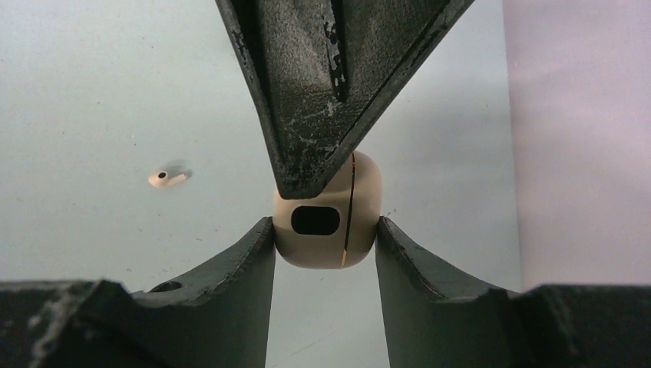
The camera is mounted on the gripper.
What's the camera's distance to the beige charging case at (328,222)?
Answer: about 13.0 centimetres
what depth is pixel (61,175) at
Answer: about 26.7 centimetres
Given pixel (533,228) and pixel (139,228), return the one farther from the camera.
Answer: pixel (533,228)
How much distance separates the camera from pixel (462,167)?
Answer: about 47.7 centimetres
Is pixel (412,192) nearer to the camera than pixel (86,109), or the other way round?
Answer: pixel (86,109)
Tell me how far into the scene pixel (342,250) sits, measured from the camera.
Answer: about 13.5 centimetres
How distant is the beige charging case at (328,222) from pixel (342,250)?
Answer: about 1.4 centimetres
